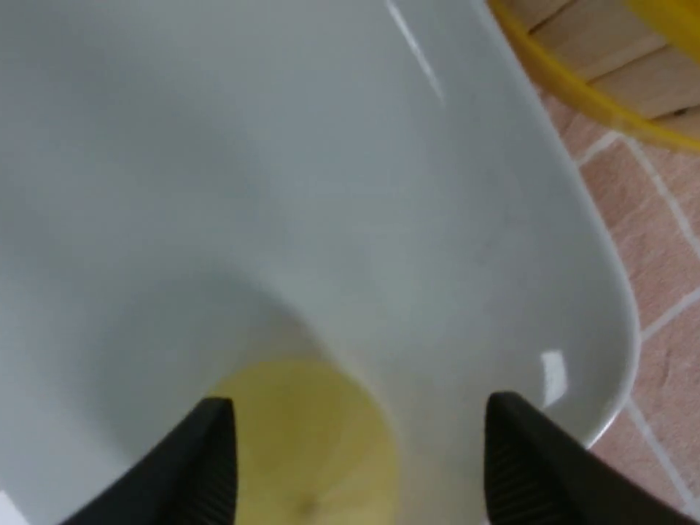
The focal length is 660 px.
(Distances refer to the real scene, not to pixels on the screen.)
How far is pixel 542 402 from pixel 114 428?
11.2 cm

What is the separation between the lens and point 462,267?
175 millimetres

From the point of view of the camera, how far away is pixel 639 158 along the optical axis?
18.6 cm

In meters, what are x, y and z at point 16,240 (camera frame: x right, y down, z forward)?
(-0.085, -0.005, 0.167)

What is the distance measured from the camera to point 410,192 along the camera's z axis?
174mm

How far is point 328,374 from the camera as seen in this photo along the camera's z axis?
0.17 meters

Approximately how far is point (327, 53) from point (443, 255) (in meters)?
0.06

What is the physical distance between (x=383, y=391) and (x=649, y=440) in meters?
0.08

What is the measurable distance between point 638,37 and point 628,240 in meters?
0.07

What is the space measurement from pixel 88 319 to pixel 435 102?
0.10 m

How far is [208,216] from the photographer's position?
0.561 feet

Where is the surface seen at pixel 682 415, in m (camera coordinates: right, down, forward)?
(0.095, 0.044, 0.193)

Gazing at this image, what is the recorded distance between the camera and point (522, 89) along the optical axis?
159mm

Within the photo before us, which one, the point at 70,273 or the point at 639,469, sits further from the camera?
the point at 639,469

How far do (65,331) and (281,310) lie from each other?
0.06 m

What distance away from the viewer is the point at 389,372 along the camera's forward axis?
17.8 centimetres

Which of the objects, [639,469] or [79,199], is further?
[639,469]

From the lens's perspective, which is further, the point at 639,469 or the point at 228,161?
the point at 639,469

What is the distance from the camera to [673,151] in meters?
0.19

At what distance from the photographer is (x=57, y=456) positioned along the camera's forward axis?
0.17m

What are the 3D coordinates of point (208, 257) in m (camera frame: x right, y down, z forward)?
(-0.037, -0.001, 0.172)
